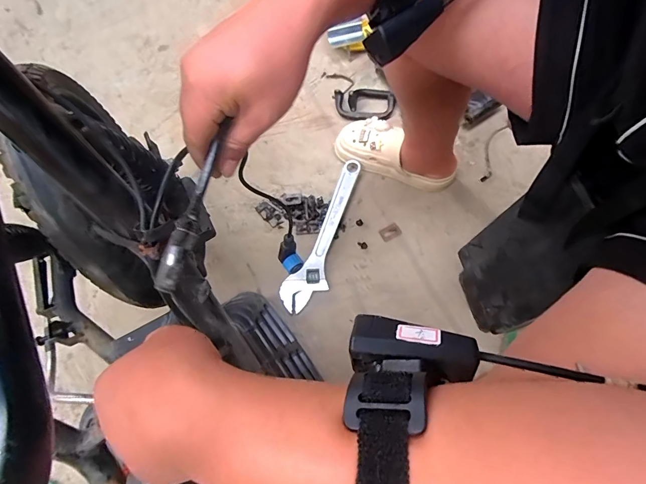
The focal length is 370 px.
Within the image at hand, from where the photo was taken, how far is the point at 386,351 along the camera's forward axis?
0.204 m

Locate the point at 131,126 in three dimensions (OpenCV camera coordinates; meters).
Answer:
(-0.488, -0.295, 0.940)

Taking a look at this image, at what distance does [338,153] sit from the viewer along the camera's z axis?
83.4 centimetres

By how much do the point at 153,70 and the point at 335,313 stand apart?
848mm

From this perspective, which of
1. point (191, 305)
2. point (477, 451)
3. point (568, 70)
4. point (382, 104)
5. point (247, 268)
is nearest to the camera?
point (477, 451)

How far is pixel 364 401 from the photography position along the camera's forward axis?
162 mm

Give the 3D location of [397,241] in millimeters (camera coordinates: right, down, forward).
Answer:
(157, -1, 778)

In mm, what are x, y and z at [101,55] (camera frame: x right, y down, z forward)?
(-619, -521, 1028)

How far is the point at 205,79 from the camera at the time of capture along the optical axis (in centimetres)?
25.2

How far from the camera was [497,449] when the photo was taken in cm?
13.4

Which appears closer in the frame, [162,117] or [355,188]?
[355,188]

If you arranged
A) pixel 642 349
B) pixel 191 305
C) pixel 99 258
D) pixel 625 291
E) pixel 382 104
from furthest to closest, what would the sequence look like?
pixel 382 104 > pixel 99 258 > pixel 191 305 > pixel 625 291 > pixel 642 349

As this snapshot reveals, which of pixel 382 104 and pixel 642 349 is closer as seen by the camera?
pixel 642 349

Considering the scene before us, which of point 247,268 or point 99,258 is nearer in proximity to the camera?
point 99,258

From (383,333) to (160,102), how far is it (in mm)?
1004

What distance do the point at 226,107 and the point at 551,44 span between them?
0.331 m

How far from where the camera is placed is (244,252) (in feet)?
2.597

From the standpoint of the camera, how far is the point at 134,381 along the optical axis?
0.207m

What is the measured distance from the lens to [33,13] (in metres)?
1.113

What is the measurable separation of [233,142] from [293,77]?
0.220 feet

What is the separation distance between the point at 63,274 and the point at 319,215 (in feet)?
1.553

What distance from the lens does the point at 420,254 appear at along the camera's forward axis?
2.507 ft

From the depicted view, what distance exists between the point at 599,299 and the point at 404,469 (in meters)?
0.191
